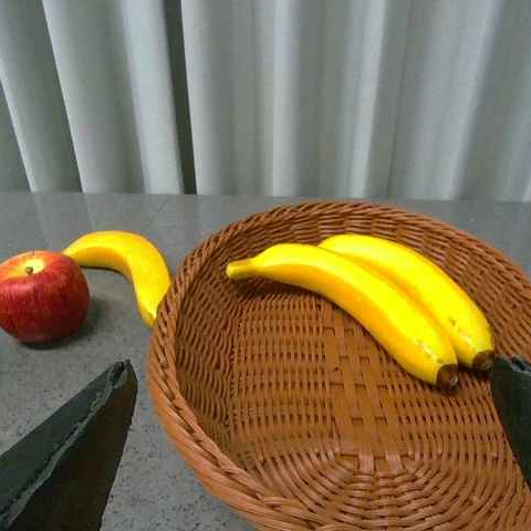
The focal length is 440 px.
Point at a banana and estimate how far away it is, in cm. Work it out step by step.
Location: (373, 301)
Endpoints: (260, 253), (455, 356)
Span in the image = √((455 − 260)² + (356 − 253)²) = 221 px
True span ≈ 16.9 cm
Depth = focal length × true span ÷ span in the image = 440 × 16.9 ÷ 221 = 33.6 cm
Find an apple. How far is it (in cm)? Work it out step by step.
Location: (37, 290)
Endpoints: (27, 252), (49, 341)
Span in the image = √((49 − 27)² + (341 − 252)²) = 92 px
True span ≈ 7.3 cm
Depth = focal length × true span ÷ span in the image = 440 × 7.3 ÷ 92 = 34.9 cm
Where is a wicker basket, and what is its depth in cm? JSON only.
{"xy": [292, 415], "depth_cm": 27.5}
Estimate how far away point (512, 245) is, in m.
0.508
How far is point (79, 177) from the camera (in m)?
0.687
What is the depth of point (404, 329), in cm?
30.4
